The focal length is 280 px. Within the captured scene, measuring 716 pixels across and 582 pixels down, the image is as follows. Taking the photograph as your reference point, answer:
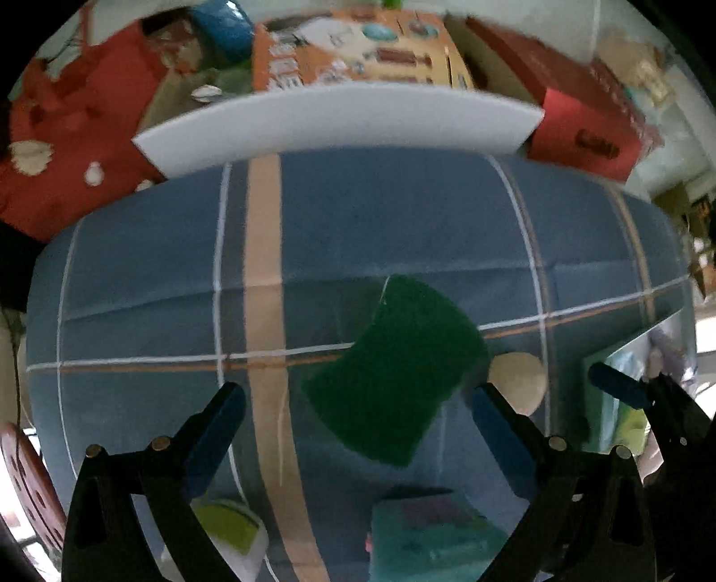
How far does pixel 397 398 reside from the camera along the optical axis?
0.139 m

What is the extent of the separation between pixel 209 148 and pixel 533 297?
12.09 inches

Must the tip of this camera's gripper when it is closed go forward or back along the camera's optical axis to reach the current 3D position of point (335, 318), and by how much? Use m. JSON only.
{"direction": "forward", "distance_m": 0.042}

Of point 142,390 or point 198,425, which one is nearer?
point 198,425

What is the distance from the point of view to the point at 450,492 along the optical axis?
0.516ft

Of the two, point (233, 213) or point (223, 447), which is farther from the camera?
point (233, 213)

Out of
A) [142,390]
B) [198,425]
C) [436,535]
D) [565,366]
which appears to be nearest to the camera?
[198,425]

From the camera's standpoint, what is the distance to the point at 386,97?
0.178m

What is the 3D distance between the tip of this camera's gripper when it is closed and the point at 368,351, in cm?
1.8

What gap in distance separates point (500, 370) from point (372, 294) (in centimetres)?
10.1

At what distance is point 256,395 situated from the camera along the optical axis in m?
0.161

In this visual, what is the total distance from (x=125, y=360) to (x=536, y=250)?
34.4 cm

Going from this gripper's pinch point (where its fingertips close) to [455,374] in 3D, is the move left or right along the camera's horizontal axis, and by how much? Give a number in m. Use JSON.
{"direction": "right", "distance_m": 0.055}

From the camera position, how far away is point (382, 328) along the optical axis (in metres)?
0.144

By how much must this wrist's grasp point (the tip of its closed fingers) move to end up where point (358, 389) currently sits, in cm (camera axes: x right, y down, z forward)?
(0.1, 0.7, 0.8)

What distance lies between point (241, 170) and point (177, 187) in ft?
0.201

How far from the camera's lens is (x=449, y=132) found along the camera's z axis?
0.216m

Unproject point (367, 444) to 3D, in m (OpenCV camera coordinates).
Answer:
(0.005, 0.073, 0.135)

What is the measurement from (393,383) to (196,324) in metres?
0.134

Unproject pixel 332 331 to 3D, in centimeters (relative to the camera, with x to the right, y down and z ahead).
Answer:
(-1.5, 1.4, 17.1)

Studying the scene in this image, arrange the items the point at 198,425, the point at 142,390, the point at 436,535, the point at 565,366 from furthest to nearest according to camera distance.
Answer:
the point at 565,366 → the point at 142,390 → the point at 436,535 → the point at 198,425

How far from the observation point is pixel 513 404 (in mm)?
159

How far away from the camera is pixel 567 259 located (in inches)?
7.60

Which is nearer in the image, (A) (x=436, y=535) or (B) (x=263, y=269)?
(A) (x=436, y=535)

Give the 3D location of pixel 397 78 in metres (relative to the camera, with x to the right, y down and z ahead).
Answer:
(0.040, -0.229, 0.201)

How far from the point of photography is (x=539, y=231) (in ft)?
0.642

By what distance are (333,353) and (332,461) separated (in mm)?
71
